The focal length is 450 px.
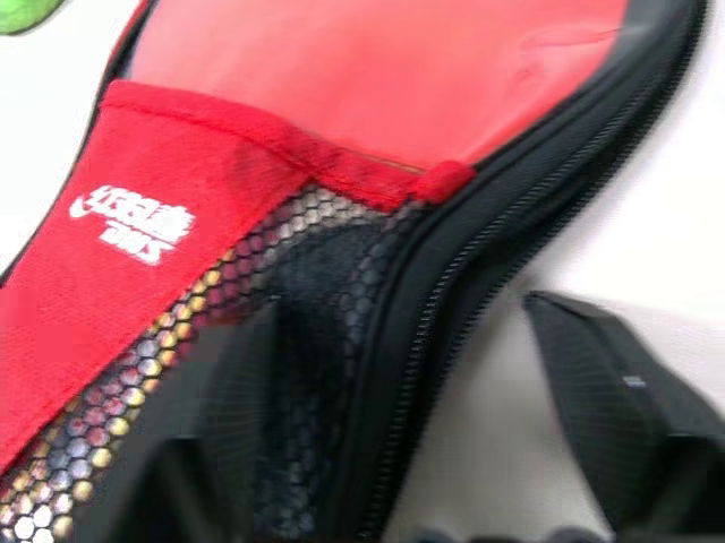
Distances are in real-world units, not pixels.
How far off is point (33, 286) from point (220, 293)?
0.165 ft

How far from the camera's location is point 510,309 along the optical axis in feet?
0.35

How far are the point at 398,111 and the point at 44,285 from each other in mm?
99

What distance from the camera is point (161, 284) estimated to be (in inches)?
4.03

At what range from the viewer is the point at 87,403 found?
9.6cm

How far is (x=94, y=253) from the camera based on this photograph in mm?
109

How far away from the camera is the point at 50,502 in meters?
0.09

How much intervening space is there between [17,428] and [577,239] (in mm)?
135

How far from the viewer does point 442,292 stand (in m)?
0.10

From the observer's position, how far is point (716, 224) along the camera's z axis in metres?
0.10

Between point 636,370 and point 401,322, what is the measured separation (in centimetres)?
4.1

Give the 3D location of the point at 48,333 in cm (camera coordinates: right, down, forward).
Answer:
(-7.3, 1.5, 10.4)

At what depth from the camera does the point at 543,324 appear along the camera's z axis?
0.298 ft

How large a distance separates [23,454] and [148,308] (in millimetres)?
40

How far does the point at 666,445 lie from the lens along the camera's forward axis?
0.06m

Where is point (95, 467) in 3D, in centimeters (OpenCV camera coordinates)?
(-5.4, 4.0, 9.1)

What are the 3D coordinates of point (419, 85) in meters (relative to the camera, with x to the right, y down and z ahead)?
(0.017, -0.049, 0.118)

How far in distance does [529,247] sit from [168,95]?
10.4 centimetres
